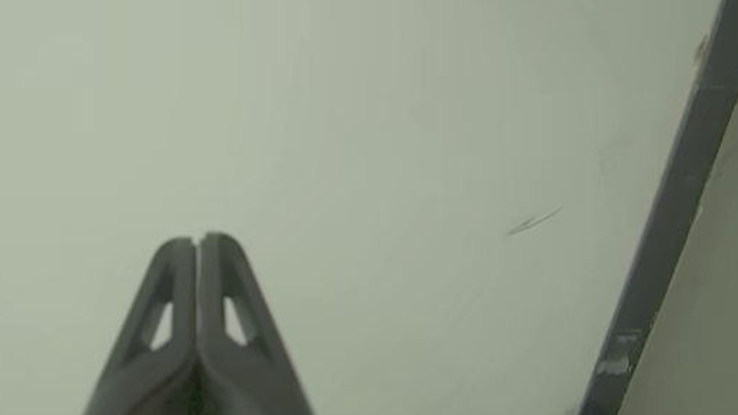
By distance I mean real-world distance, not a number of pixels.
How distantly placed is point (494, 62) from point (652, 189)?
25.5 centimetres

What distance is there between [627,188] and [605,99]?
11.7 centimetres

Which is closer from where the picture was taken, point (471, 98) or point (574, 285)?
point (471, 98)

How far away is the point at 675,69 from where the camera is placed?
84.1 cm

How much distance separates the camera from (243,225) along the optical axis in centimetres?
78.5

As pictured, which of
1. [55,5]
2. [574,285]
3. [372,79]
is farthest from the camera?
[574,285]

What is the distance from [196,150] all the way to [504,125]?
1.073 feet

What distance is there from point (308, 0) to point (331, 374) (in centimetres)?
47.7

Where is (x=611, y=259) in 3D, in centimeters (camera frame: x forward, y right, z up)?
(94.5, 27.8, -6.6)

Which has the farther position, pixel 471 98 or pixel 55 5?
pixel 471 98

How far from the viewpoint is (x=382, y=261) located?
878mm

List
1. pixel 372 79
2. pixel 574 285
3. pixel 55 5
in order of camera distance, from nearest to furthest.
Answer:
pixel 55 5, pixel 372 79, pixel 574 285

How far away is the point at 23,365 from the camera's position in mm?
825

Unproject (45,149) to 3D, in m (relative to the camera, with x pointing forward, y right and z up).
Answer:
(0.716, -0.344, 0.069)

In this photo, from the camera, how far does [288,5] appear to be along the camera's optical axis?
71.6 centimetres

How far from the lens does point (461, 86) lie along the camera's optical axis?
79.7 cm

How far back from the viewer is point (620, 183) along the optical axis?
0.895 m

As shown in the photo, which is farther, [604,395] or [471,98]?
[604,395]

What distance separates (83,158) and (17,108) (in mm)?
88

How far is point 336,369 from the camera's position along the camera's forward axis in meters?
0.944

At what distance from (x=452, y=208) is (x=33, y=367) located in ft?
1.824

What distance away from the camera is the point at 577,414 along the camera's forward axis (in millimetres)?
1057

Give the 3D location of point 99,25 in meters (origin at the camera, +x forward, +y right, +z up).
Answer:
(0.676, -0.261, 0.184)
